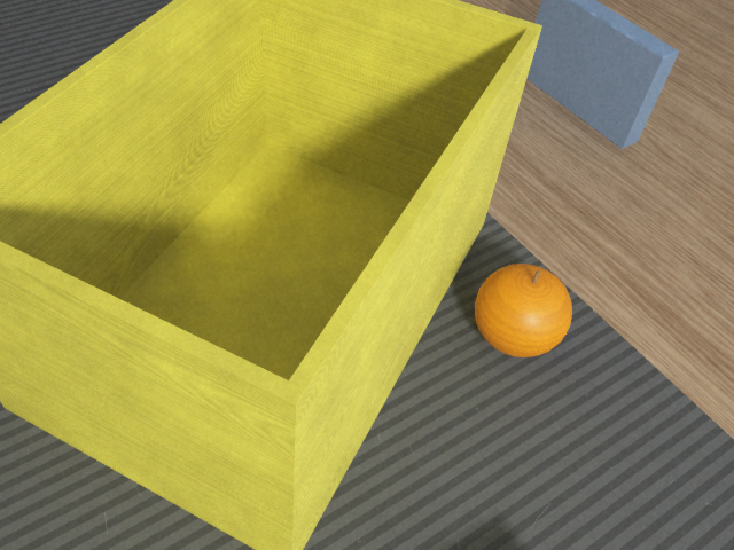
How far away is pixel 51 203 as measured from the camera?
386 millimetres

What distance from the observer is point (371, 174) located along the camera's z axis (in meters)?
0.576

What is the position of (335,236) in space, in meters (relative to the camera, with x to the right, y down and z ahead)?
(-0.024, -0.029, 0.542)

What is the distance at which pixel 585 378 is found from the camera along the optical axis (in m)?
0.481

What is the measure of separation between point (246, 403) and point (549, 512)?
0.226 metres

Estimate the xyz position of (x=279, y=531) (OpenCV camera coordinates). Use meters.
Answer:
(-0.043, 0.125, 0.351)

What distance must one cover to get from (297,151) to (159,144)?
0.511 feet

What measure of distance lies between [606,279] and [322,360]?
1467 millimetres

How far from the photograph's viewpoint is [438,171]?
34.4 centimetres

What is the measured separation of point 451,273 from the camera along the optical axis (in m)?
0.505

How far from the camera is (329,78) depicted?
530 mm

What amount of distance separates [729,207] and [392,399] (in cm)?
164.1

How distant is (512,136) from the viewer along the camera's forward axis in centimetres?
194.0

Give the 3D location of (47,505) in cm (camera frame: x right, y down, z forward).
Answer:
(-17.6, 12.8, 39.2)

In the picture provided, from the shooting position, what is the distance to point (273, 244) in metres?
0.531

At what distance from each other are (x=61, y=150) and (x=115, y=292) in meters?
0.129

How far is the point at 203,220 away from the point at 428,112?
0.604 ft

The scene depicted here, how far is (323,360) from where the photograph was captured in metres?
0.268
